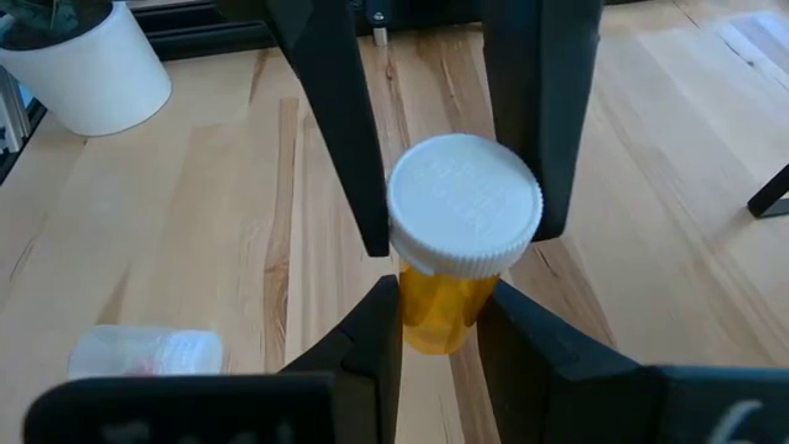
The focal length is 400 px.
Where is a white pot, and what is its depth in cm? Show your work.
Location: (96, 79)
Edges: (72, 39), (109, 132)
Size in pixels = √((109 − 72)² + (132 − 39)²) = 100 px
True size ≈ 7.4 cm
Distance = focal length × true size ÷ size in pixels = 400 × 7.4 ÷ 100 = 29.6 cm
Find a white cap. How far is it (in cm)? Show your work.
Location: (464, 196)
Edges: (388, 205), (541, 205)
Size in pixels = 541 − 388 = 153 px
True size ≈ 2.6 cm
Distance = focal length × true size ÷ size in pixels = 400 × 2.6 ÷ 153 = 6.8 cm
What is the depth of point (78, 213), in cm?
28.5
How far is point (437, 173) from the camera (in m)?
0.07
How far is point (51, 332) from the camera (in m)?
0.23
